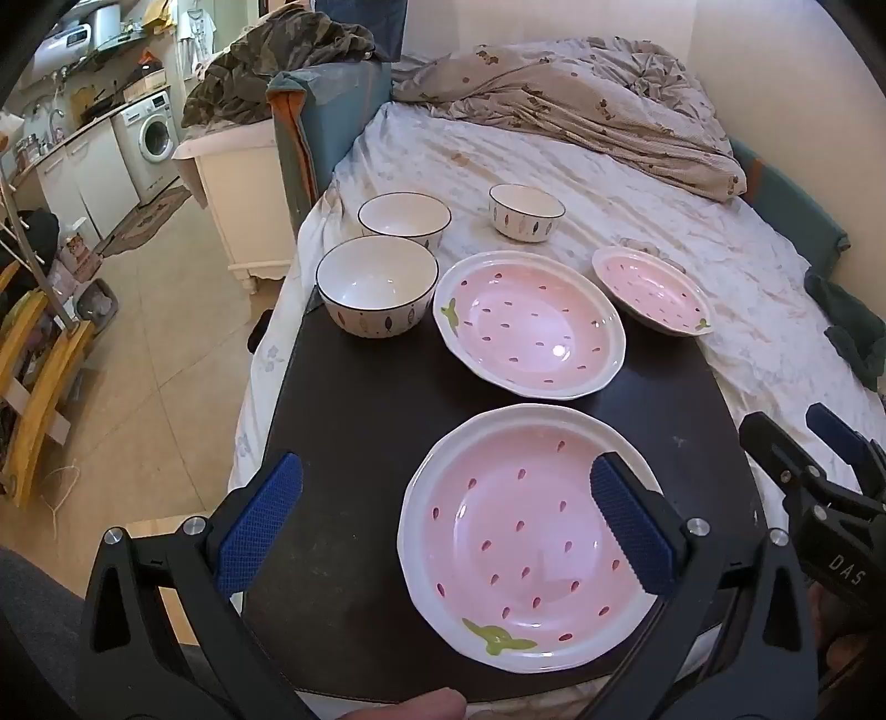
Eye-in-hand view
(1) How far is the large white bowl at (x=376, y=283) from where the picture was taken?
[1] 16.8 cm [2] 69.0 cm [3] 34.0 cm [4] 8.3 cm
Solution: [3] 34.0 cm
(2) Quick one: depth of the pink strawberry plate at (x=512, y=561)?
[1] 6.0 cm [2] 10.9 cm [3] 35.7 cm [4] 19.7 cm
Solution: [4] 19.7 cm
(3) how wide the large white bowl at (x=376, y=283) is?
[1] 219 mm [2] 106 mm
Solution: [2] 106 mm
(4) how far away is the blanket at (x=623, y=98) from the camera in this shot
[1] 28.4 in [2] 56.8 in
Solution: [1] 28.4 in
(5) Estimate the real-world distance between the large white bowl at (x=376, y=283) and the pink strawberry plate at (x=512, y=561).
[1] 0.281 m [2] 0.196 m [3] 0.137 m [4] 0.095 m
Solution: [1] 0.281 m
